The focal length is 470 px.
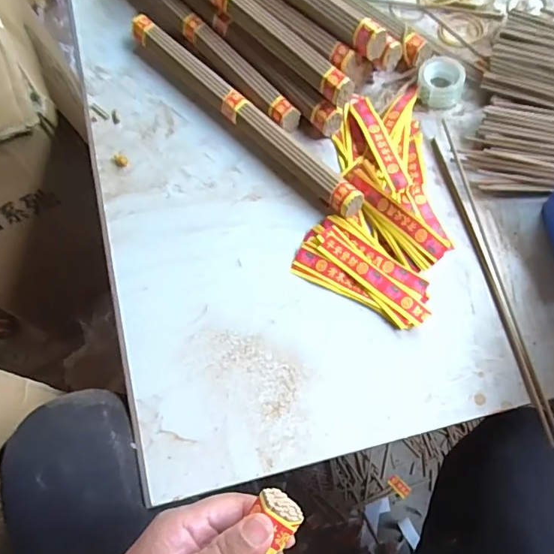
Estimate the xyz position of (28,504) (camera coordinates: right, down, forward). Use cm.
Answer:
(-18.7, 17.5, 35.2)

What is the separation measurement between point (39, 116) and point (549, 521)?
27.40 inches

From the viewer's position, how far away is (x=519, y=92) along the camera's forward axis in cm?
49.1

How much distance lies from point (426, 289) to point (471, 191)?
0.11m

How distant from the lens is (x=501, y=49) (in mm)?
501

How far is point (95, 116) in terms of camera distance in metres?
0.56

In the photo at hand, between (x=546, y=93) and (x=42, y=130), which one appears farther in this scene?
(x=42, y=130)

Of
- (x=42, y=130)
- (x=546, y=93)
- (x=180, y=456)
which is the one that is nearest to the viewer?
(x=180, y=456)

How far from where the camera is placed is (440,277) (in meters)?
0.42

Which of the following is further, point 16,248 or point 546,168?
point 16,248

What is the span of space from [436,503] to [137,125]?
504 millimetres

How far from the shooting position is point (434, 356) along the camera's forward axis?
0.39 m

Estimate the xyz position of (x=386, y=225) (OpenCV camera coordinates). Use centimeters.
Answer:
(10.4, -4.2, 44.7)

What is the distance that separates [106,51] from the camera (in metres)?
0.61

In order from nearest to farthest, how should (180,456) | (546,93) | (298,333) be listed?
(180,456)
(298,333)
(546,93)

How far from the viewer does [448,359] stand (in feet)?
1.27

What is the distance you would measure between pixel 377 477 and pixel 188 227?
1.701ft

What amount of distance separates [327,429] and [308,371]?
0.05 meters

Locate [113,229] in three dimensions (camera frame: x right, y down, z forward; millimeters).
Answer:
(-151, -36, 498)

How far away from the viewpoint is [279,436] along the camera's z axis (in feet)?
1.24

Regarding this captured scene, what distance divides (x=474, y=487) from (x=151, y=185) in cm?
43.5

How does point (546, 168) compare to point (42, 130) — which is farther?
point (42, 130)

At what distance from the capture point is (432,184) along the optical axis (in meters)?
0.47
